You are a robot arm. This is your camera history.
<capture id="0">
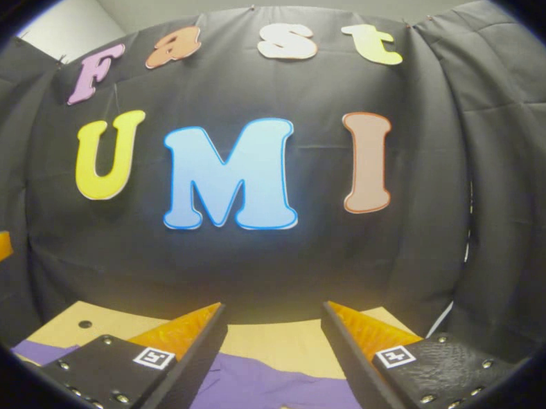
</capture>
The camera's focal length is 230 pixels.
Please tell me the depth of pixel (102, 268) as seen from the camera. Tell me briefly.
596 mm.
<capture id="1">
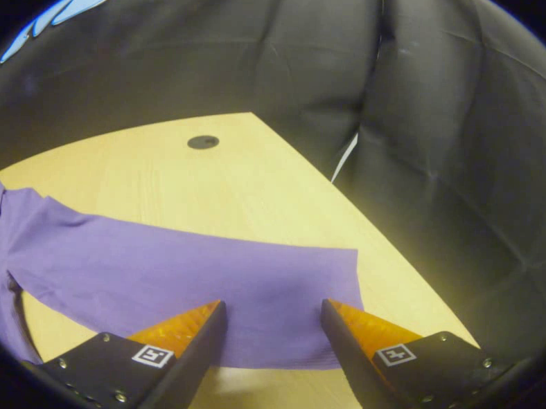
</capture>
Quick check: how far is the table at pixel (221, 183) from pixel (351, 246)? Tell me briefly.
About 153 mm.
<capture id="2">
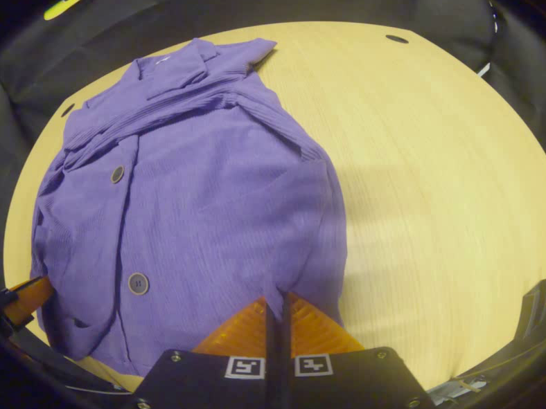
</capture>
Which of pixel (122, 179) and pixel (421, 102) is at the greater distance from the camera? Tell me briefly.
It would be pixel (421, 102).
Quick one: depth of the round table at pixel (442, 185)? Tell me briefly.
Its depth is about 139 mm.
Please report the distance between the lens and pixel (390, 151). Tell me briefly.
That's 159 mm.
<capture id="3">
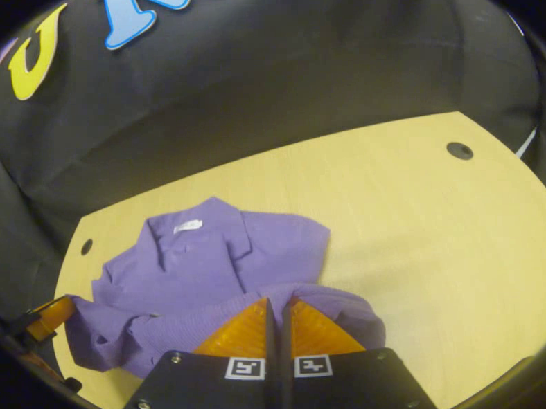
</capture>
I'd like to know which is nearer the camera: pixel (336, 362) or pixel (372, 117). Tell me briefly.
Pixel (336, 362), it seems.
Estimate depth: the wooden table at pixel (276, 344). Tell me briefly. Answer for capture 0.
Estimated at 483 mm.
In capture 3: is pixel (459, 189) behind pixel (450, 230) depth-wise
yes
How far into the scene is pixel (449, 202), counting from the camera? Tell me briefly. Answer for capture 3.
It's 211 mm away.
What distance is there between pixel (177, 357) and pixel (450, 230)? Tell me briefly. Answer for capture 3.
259 mm or so.
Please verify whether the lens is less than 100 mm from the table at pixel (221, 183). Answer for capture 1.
no
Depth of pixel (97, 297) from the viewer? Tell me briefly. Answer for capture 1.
Its depth is about 118 mm.
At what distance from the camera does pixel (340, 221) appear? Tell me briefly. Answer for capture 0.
Roughly 603 mm.
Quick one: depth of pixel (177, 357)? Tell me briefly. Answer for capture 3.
Roughly 61 mm from the viewpoint.
